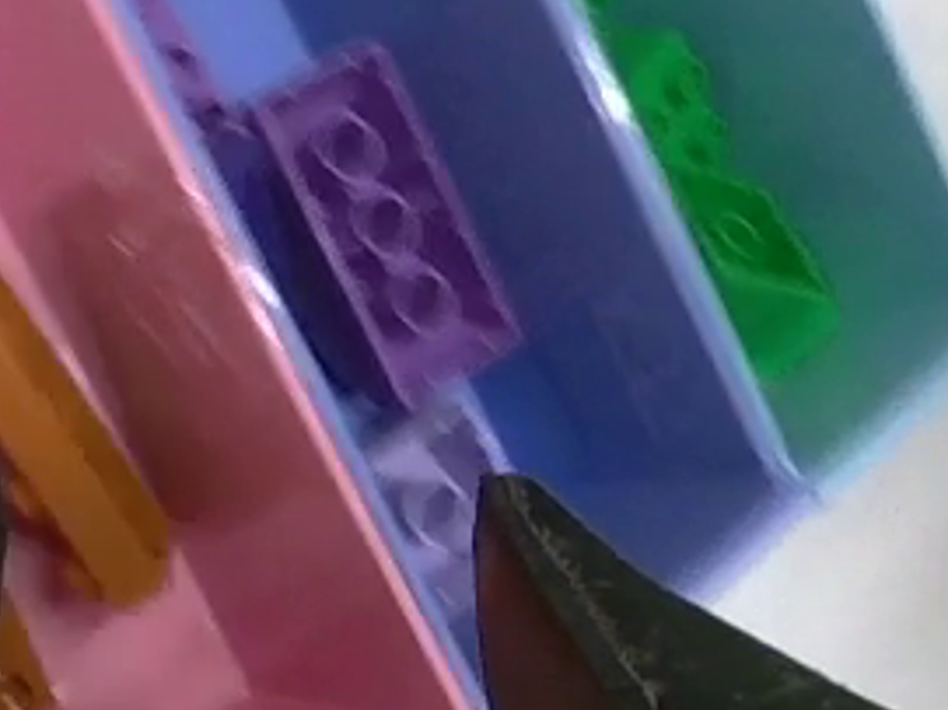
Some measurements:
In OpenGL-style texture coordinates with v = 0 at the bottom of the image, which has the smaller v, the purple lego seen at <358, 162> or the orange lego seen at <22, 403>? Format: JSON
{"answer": "the orange lego"}
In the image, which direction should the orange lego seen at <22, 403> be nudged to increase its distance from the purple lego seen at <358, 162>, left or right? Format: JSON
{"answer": "left"}
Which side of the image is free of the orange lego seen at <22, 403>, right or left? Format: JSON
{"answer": "right"}
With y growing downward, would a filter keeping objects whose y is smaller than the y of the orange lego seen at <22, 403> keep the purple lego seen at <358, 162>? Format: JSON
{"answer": "yes"}
